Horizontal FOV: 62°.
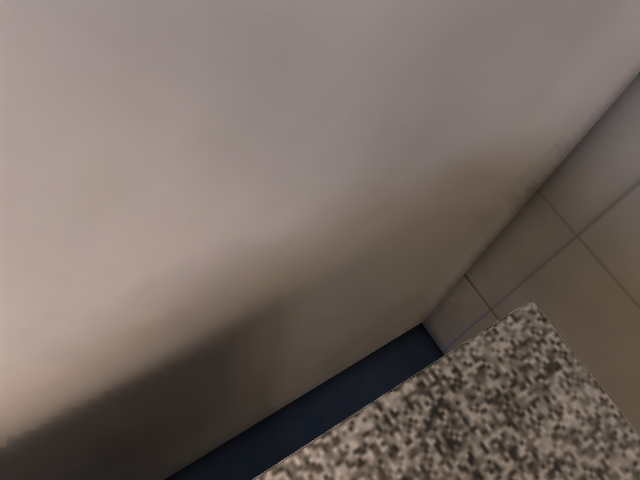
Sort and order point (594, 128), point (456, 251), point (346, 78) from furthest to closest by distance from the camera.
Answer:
point (456, 251)
point (594, 128)
point (346, 78)

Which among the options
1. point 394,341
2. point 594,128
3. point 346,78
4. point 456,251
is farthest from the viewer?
point 394,341

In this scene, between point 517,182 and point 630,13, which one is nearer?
point 630,13

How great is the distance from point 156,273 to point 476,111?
0.249 meters

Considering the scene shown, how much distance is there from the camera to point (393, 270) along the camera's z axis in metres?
0.660

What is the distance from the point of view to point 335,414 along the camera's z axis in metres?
1.158

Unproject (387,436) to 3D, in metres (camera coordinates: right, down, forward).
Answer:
(0.035, 0.101, 0.274)

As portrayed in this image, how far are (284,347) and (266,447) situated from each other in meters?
0.530

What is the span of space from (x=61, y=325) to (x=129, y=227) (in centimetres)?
9.0

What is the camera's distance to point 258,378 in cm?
75.1

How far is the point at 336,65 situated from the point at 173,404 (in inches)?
18.88

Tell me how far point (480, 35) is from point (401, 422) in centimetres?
21.6

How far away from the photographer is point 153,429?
655mm

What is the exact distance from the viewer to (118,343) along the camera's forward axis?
0.377 meters

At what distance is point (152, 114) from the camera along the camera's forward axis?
0.209 m

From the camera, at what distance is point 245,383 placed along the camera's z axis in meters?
0.731

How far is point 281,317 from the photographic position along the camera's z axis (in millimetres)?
555

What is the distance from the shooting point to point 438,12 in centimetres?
25.9

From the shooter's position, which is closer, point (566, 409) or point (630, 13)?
point (566, 409)

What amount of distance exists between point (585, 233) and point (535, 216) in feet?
0.267

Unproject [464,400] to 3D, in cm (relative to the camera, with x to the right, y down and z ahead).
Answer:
(7.7, 8.6, 28.6)

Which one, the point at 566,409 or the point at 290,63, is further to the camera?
the point at 566,409

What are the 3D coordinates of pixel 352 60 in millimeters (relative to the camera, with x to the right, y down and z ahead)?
(15, -85, 253)
